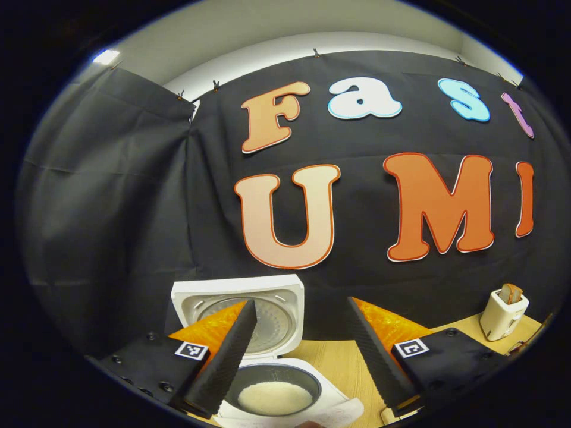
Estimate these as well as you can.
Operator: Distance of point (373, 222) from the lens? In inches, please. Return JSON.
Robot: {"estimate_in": 17.2}
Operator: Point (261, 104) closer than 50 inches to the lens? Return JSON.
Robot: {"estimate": true}
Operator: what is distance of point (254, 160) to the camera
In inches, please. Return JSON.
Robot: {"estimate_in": 24.0}
